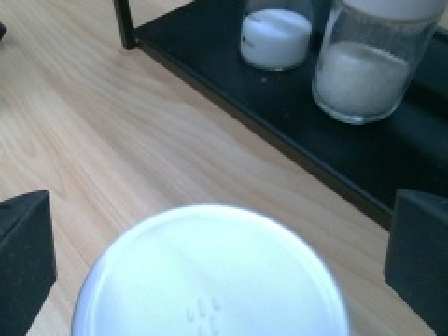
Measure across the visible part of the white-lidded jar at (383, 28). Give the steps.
Real size ≈ 5.8 cm
Opposite edges: (333, 5), (424, 48)
Size in pixels = √((424 - 333)² + (48 - 5)²) = 101 px
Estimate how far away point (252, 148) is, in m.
0.290
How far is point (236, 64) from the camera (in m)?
0.329
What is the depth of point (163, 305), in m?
0.090
